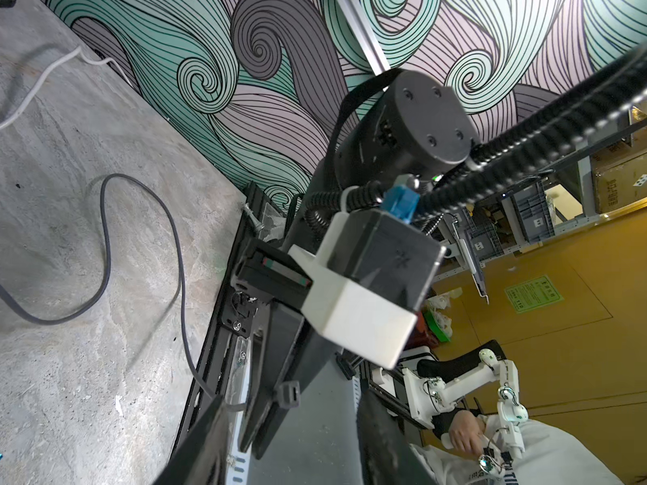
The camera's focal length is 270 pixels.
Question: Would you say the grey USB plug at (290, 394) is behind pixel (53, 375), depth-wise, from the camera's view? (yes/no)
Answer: No.

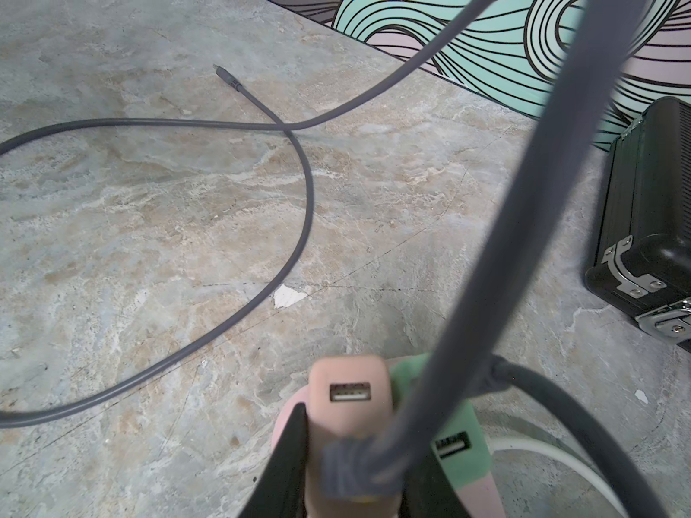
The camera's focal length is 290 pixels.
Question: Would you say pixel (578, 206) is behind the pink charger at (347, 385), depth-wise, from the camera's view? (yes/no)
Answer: Yes.

